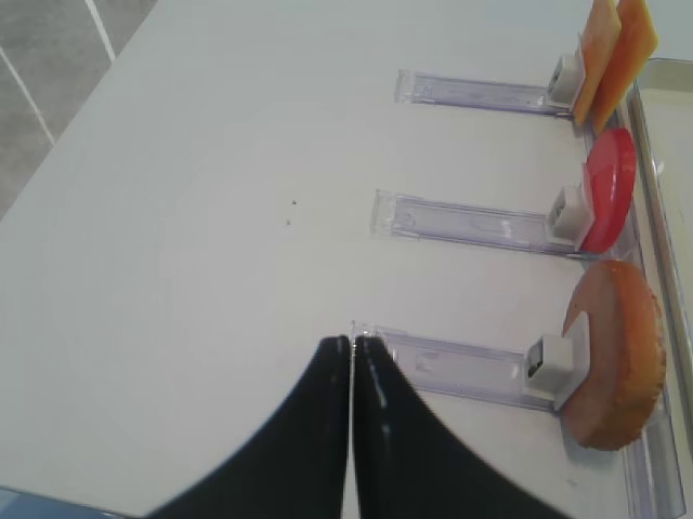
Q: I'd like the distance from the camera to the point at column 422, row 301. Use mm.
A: 330 mm
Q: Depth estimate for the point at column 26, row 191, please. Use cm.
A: 39.6 cm
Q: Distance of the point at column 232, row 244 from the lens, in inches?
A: 14.2 in
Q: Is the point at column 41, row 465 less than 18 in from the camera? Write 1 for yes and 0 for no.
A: 1
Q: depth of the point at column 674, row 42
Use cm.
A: 46.0 cm
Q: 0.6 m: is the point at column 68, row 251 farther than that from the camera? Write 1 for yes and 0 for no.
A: 0
